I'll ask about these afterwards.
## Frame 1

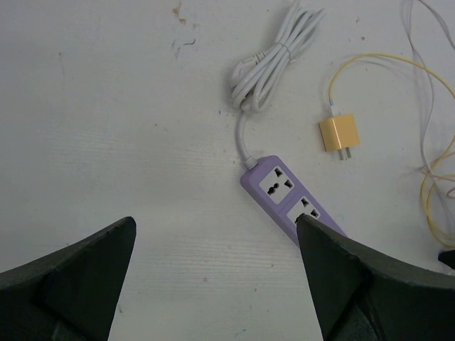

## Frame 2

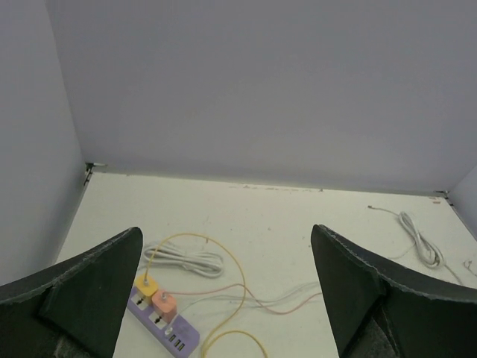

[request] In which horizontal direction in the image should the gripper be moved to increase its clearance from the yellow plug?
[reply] right
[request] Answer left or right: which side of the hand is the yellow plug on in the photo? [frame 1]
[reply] right
